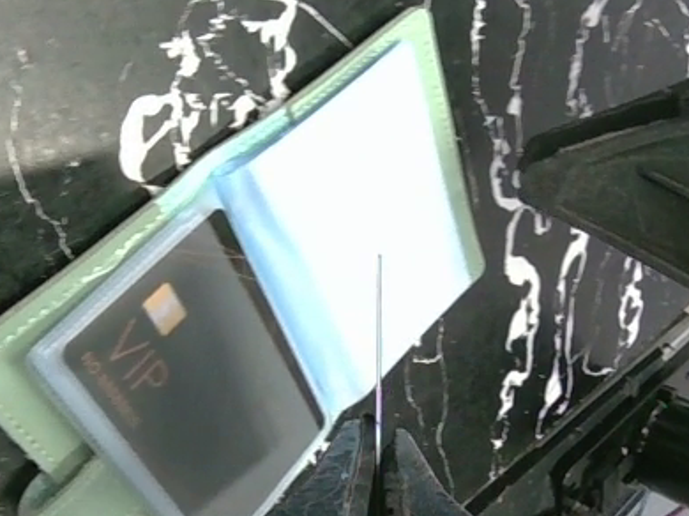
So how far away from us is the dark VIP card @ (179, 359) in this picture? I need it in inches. 7.4 in
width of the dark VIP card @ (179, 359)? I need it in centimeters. 5.2 cm
